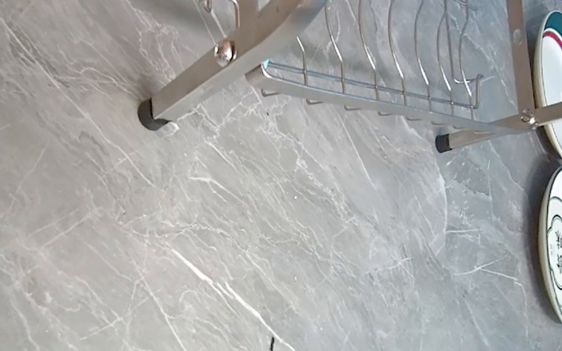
Prompt: how far away is point x=42, y=38 from the camera in this shot
Reply in plain English.
Response: Measured from the camera, point x=42, y=38 is 225 millimeters away.

Prompt: From this vantage point, how far off is point x=155, y=284? Reply in plain English.
Response: The distance between the lens and point x=155, y=284 is 245 millimeters.

Prompt: depth from camera for point x=34, y=214
Reply in plain English.
Response: The z-distance from the camera to point x=34, y=214 is 209 millimeters.

Prompt: Point x=472, y=290 is how far from the camera? Reply in plain English.
Response: Point x=472, y=290 appears at a camera distance of 481 millimeters.

